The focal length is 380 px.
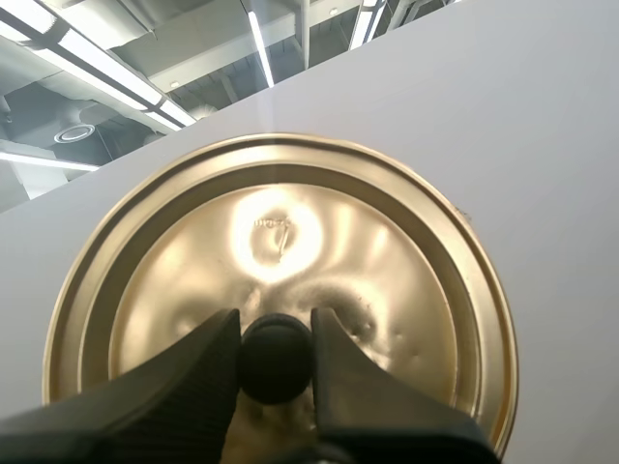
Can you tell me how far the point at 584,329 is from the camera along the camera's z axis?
0.26m

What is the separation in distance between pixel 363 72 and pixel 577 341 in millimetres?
257

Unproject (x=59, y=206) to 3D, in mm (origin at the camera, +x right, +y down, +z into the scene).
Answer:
(-193, -15, 283)

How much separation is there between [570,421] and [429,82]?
26.4cm

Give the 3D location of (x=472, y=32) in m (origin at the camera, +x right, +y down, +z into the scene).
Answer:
(0.137, -0.169, 0.325)

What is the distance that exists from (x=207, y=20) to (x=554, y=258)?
155.6 centimetres

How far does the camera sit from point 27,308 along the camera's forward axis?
0.866 ft

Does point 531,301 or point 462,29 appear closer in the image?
point 531,301

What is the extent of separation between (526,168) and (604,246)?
0.08 meters

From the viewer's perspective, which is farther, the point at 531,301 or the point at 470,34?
the point at 470,34

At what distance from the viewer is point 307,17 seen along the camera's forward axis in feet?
5.06

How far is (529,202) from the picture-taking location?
28.4cm

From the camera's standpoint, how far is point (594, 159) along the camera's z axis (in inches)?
11.44

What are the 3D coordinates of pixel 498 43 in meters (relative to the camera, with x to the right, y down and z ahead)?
(0.159, -0.158, 0.322)

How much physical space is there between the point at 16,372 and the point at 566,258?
391 millimetres

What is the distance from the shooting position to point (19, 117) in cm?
135.8

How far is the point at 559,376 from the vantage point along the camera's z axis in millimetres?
247

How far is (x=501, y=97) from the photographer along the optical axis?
1.011 feet

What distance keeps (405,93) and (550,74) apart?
0.406 ft

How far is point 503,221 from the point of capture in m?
0.28
